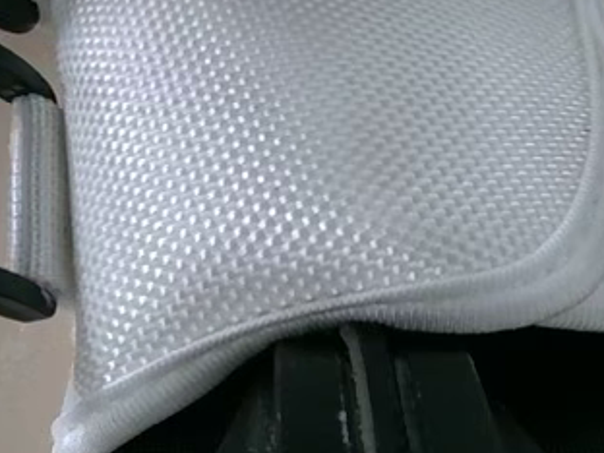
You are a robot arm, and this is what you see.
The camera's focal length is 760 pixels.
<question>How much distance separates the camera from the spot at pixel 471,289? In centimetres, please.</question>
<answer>In this image, the depth of the spot at pixel 471,289 is roughly 7.8 cm.</answer>
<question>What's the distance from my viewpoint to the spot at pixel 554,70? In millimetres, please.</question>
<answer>The spot at pixel 554,70 sits 104 mm from the camera.</answer>
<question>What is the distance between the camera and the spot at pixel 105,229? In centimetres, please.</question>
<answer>The spot at pixel 105,229 has a depth from the camera of 9.2 cm.</answer>
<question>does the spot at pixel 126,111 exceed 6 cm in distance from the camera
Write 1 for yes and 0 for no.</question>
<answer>1</answer>
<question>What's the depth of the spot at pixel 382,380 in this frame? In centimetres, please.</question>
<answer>The spot at pixel 382,380 appears at a camera distance of 6.7 cm.</answer>
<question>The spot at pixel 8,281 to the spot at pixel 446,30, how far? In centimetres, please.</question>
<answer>The segment joining the spot at pixel 8,281 and the spot at pixel 446,30 has a length of 6.5 cm.</answer>
